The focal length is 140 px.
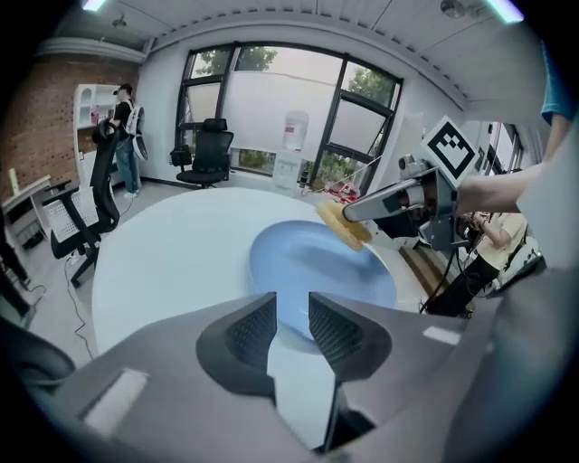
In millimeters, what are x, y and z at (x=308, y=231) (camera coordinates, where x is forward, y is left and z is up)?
(293, -37, -6)

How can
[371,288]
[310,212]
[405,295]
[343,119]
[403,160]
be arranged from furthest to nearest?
[343,119] → [405,295] → [310,212] → [371,288] → [403,160]

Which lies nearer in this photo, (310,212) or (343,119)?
(310,212)

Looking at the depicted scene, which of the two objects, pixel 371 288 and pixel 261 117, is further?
pixel 261 117

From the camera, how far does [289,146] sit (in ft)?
4.599

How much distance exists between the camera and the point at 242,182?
6.061 feet

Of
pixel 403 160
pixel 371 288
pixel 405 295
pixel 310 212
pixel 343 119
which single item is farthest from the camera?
pixel 343 119

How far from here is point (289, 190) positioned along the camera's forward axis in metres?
1.599

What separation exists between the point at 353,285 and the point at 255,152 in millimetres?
2291

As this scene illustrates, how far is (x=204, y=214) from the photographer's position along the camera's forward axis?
28.4 centimetres

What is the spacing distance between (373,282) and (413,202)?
0.493 ft

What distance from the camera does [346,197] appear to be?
177.4 cm

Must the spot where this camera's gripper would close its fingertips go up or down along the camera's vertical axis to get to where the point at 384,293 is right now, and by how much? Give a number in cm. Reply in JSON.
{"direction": "down", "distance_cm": 5.0}

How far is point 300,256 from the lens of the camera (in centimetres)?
23.7

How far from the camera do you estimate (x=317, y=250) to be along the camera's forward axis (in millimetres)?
263

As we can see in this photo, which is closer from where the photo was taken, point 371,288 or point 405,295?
point 371,288

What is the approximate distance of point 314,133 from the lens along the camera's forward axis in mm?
1705

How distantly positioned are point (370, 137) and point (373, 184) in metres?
0.747

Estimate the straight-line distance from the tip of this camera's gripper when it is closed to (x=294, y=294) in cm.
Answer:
7.1

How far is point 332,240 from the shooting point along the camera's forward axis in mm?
297

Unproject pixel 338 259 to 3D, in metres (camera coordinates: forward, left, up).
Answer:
(0.258, -0.092, -0.059)

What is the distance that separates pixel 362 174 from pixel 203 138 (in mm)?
2354

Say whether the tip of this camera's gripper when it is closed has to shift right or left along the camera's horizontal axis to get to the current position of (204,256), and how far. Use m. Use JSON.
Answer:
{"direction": "left", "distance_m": 0.144}

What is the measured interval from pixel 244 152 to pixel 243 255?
228.6 centimetres

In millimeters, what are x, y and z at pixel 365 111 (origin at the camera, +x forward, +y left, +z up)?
(1479, -1080, 1716)

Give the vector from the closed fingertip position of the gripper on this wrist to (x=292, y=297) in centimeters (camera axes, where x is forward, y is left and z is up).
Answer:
(5.7, 0.7, -3.5)

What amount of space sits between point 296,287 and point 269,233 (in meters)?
0.099
